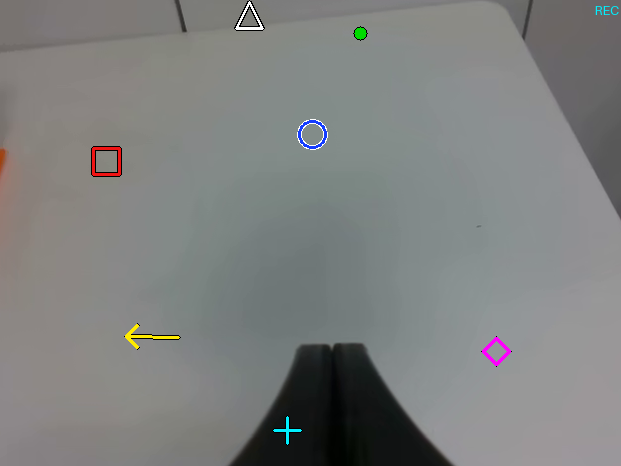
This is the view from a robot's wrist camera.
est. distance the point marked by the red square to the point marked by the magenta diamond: 37.4 cm
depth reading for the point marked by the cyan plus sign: 8.5 cm
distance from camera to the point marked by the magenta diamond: 39.4 cm
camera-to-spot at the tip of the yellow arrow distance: 42.1 cm
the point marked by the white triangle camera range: 67.7 cm
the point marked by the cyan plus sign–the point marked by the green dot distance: 63.3 cm
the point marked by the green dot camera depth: 66.3 cm
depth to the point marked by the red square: 54.7 cm
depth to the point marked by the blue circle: 55.4 cm
